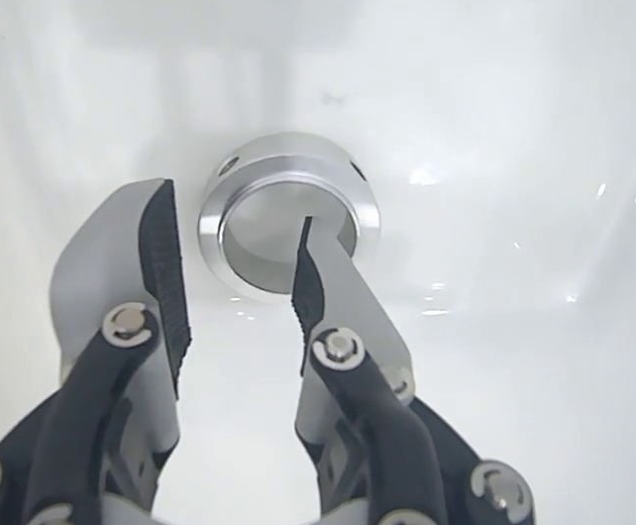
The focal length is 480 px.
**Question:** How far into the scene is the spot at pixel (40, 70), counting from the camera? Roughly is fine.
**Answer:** 11 centimetres.

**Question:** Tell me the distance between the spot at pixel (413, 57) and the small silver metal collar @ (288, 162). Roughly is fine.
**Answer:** 4 centimetres.

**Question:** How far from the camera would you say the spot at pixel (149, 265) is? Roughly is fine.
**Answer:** 10 centimetres.

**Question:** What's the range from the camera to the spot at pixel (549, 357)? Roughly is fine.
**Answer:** 19 centimetres.

